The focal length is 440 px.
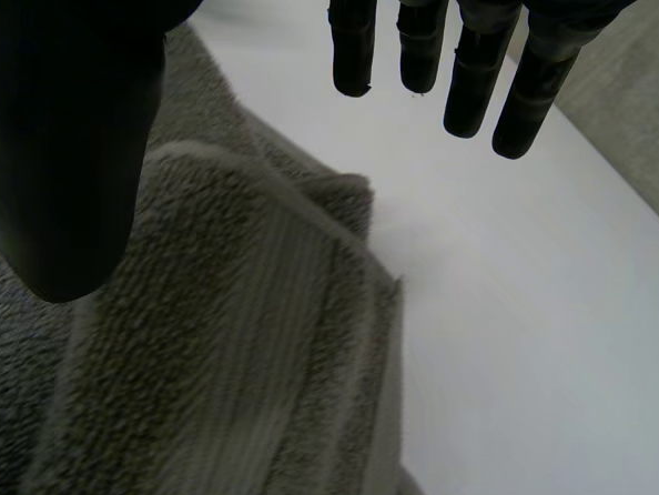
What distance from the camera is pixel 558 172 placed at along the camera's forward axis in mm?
547

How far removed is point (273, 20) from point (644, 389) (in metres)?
0.535

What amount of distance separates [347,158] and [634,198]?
0.423 m

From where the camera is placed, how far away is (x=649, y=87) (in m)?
0.561

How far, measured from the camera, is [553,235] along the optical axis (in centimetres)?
47.7

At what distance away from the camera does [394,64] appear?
529 millimetres

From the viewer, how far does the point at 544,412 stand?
1.147 feet

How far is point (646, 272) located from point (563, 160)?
6.67 inches

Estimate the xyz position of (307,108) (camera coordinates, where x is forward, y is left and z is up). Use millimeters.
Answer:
(443, 22, 141)

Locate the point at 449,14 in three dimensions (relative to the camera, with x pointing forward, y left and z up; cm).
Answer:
(67.4, -18.8, 36.3)

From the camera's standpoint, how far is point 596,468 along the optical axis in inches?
13.27

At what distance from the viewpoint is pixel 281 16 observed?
0.501 meters

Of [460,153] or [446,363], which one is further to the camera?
[460,153]

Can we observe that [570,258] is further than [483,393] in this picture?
Yes

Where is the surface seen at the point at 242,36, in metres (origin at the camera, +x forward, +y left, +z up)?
(0.462, 0.092, 0.224)

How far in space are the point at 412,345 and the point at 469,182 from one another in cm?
21.7

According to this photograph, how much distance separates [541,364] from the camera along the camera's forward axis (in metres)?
0.375

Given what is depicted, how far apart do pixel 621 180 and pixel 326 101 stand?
0.436 metres

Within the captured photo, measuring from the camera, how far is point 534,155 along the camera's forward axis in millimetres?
545

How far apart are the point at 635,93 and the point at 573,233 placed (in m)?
0.247
